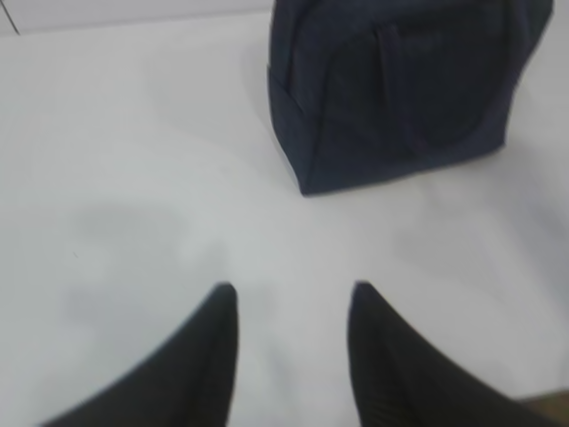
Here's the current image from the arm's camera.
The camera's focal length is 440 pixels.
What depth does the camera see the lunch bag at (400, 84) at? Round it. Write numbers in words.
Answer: thirty-five centimetres
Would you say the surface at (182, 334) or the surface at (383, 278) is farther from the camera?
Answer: the surface at (383, 278)
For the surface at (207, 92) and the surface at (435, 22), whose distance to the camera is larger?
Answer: the surface at (207, 92)
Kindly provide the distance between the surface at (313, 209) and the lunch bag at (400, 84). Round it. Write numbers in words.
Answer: fifteen centimetres
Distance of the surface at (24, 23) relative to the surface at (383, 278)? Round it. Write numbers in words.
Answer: fifty-nine centimetres
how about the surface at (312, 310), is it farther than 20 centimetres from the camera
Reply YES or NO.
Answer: YES
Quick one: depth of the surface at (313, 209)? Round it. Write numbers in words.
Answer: forty-four centimetres
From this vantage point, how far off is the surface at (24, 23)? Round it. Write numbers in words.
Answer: sixty-one centimetres
